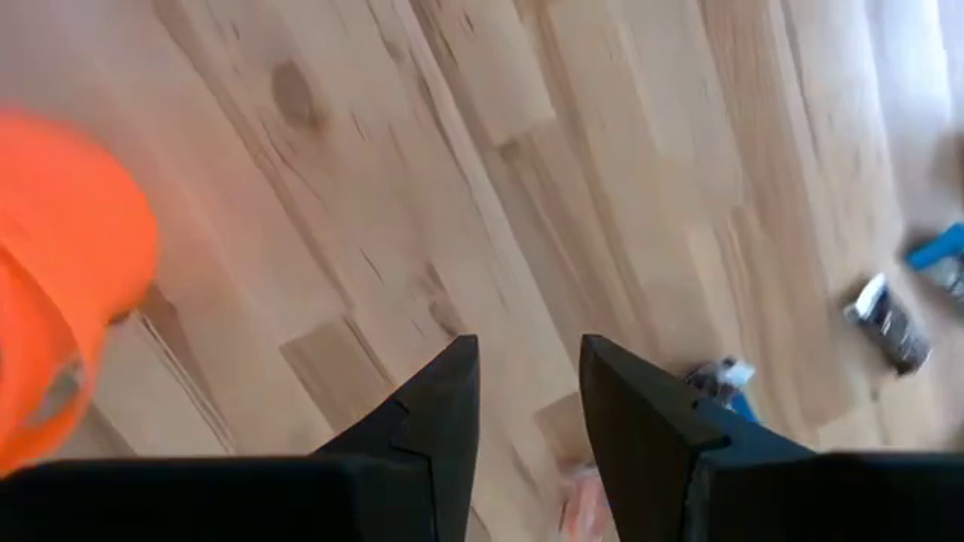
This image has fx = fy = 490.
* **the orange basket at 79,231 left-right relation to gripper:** Left.
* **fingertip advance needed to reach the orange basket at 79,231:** 2 inches.
